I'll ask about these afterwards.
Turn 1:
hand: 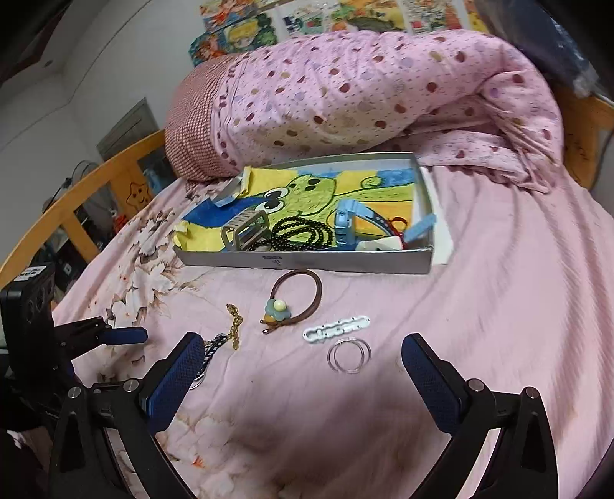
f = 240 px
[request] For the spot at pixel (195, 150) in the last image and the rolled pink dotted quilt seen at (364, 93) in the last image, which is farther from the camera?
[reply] the spot at pixel (195, 150) in the last image
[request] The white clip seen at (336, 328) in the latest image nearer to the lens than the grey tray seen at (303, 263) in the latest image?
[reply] yes
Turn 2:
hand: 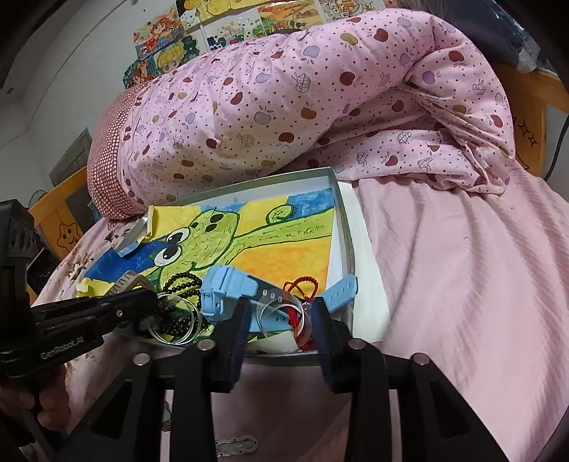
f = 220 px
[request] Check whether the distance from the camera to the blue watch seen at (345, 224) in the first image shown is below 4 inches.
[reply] no
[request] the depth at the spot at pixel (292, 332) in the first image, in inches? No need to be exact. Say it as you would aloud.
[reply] eight inches
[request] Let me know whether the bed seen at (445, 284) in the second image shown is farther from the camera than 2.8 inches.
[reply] yes
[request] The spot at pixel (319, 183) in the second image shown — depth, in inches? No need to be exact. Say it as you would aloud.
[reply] eleven inches
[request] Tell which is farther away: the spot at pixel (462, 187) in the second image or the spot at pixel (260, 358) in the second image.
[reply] the spot at pixel (462, 187) in the second image
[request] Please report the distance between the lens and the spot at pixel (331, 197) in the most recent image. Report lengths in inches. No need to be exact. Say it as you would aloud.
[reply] eleven inches
